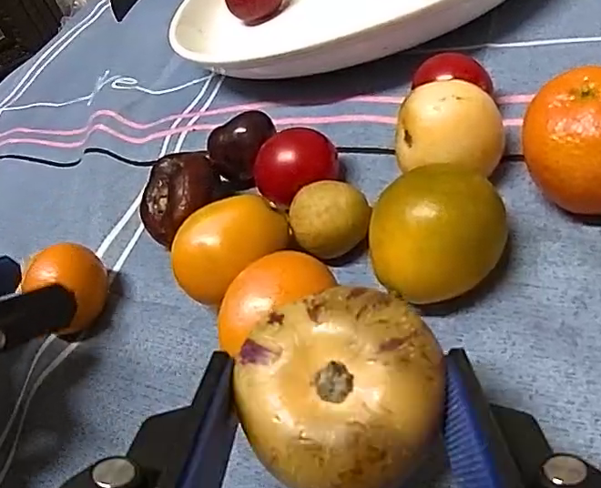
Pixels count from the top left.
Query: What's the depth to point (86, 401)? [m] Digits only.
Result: 0.198
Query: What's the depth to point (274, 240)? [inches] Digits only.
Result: 7.1
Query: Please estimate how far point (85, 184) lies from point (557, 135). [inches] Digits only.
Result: 10.2
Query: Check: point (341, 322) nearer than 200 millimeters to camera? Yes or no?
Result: Yes
